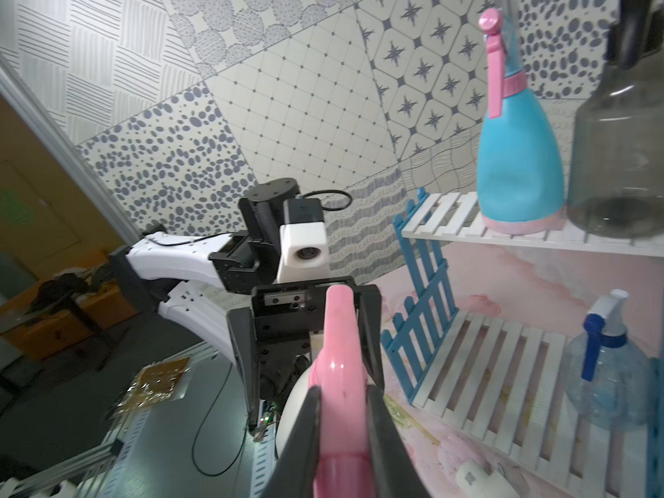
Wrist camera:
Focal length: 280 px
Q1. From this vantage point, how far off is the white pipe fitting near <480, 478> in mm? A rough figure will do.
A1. I'd estimate 353 mm.

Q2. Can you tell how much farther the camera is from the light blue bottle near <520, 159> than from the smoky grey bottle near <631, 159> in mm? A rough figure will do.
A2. by 53 mm

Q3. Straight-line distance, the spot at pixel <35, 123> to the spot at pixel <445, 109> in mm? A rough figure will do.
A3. Approximately 917 mm.

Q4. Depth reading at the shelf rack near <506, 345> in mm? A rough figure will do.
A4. Around 485 mm.

